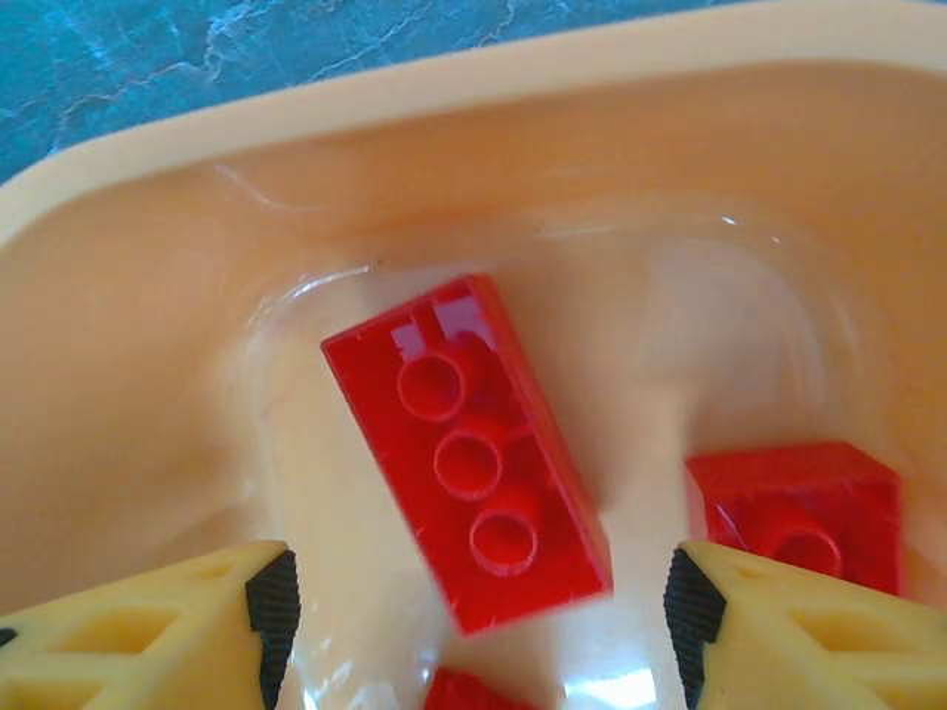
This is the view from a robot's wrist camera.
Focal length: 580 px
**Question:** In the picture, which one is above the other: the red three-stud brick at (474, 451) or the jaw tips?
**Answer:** the red three-stud brick at (474, 451)

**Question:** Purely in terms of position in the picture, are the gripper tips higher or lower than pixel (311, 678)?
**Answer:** higher

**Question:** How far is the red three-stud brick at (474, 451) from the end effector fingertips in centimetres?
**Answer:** 2.1

